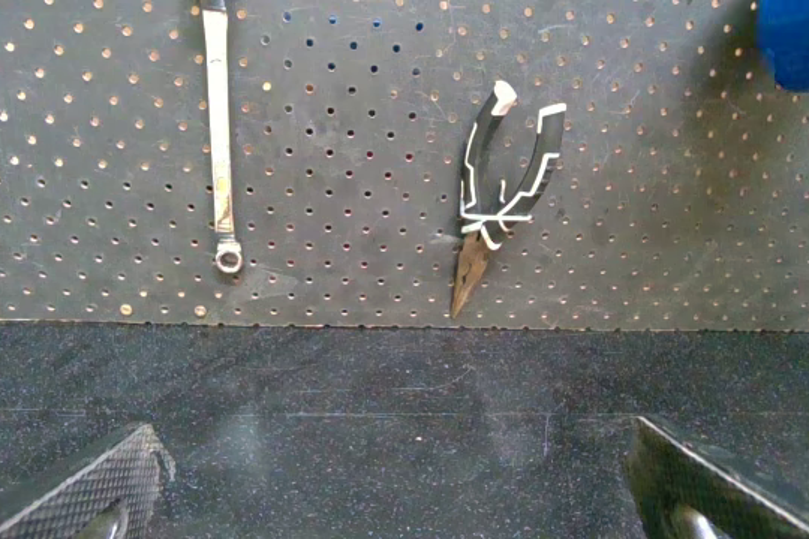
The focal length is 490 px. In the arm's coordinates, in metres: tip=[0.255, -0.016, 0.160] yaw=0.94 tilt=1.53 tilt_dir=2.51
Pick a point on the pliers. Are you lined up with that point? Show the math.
Pliers: at (472, 267)
Spot straight below the gripper: below the picture
Error right in the picture ≈ 0.059 m
Error up in the picture ≈ 0.248 m
Picture right, in the arm's axes = (cos(yaw), sin(yaw)) = (cos(0.94), sin(0.94)) = (0.590, 0.808)
Picture up, in the arm's axes = (-sin(yaw), cos(yaw)) = (-0.808, 0.590)
Move = error right * picture right + error up * picture up = 0.059 * (0.590, 0.808) + 0.248 * (-0.808, 0.590) = (-0.166, 0.194) m
Target = tip + move = (0.255, -0.016) + (-0.166, 0.194) = (0.089, 0.178) m
Distance to move = sqrt((-0.166)^2 + 0.194^2) = 0.255 m
Lined up (within 0.02 m)? 0.255 >= 0.02, so no
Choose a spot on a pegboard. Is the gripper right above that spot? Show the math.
Pegboard: at (62, 225)
Spot straight below the gripper: below the picture
Error right in the picture ≈ -0.221 m
Error up in the picture ≈ 0.214 m
Picture right, in the arm's axes = (cos(yaw), sin(yaw)) = (cos(0.94), sin(0.94)) = (0.590, 0.808)
Picture up, in the arm's axes = (-sin(yaw), cos(yaw)) = (-0.808, 0.590)
Move = error right * picture right + error up * picture up = -0.221 * (0.590, 0.808) + 0.214 * (-0.808, 0.590) = (-0.303, -0.052) m
Target = tip + move = (0.255, -0.016) + (-0.303, -0.052) = (-0.048, -0.068) m
Distance to move = sqrt((-0.303)^2 + (-0.052)^2) = 0.307 m
Lined up (within 0.02 m)? 0.307 >= 0.02, so no
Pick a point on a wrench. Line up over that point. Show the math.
Wrench: at (220, 142)
Spot straight below the gripper: below the picture
Error right in the picture ≈ -0.114 m
Error up in the picture ≈ 0.230 m
Picture right, in the arm's axes = (cos(yaw), sin(yaw)) = (cos(0.94), sin(0.94)) = (0.590, 0.808)
Picture up, in the arm's axes = (-sin(yaw), cos(yaw)) = (-0.808, 0.590)
Move = error right * picture right + error up * picture up = -0.114 * (0.590, 0.808) + 0.230 * (-0.808, 0.590) = (-0.253, 0.044) m
Target = tip + move = (0.255, -0.016) + (-0.253, 0.044) = (0.002, 0.028) m
Distance to move = sqrt((-0.253)^2 + 0.044^2) = 0.257 m
Lined up to begin with (within 0.02 m)? 0.257 >= 0.02, so no
